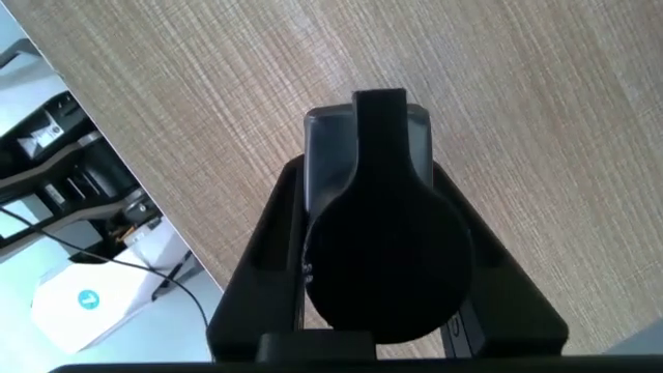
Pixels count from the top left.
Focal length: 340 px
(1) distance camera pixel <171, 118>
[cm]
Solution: 17.6
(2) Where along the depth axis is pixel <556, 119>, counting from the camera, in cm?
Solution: 18.1
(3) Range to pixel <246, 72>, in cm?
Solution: 17.4
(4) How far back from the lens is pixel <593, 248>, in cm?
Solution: 19.1
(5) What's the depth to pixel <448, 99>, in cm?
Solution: 17.8
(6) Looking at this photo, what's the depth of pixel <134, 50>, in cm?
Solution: 17.1
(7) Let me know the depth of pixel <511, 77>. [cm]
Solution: 17.7
